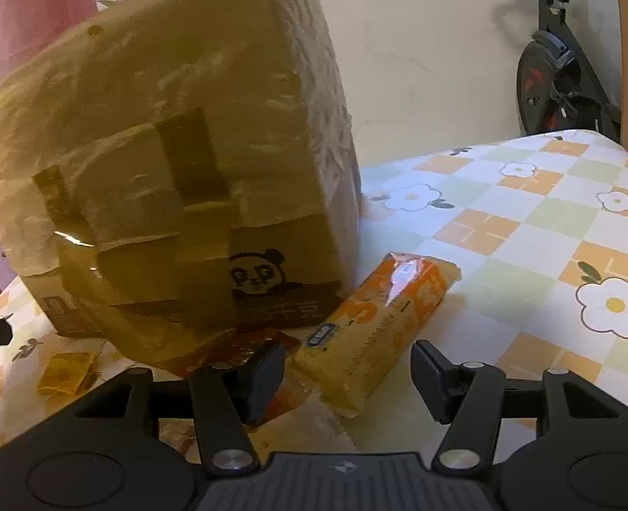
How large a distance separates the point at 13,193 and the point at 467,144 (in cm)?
172.4

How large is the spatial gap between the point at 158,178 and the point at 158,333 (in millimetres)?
89

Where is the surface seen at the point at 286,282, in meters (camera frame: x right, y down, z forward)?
(-0.017, 0.016, 0.235)

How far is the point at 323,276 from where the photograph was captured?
0.230 m

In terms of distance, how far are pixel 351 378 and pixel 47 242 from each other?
0.764 feet

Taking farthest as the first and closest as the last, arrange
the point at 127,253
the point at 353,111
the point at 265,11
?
the point at 353,111
the point at 127,253
the point at 265,11

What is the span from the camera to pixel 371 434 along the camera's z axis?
179 mm

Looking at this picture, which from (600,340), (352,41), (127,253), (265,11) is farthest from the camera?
(352,41)

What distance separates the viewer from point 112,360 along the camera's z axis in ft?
0.905

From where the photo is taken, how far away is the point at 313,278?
0.761 ft

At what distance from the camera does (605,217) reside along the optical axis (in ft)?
0.853

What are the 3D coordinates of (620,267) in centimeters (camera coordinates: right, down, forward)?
(21.5, 0.9, 21.2)

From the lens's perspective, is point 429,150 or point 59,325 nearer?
point 59,325

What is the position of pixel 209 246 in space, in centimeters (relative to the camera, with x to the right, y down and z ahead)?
(-5.4, -0.5, 19.5)

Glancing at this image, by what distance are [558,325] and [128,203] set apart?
267 millimetres

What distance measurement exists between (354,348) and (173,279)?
126 mm

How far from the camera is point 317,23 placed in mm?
229

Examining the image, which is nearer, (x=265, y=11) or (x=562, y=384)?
(x=562, y=384)

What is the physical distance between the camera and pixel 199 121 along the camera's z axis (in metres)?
0.182

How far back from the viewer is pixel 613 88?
1.013 meters

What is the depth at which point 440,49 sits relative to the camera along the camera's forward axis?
1.395 metres

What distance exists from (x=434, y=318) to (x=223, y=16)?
0.680ft

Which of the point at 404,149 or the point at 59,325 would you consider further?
the point at 404,149
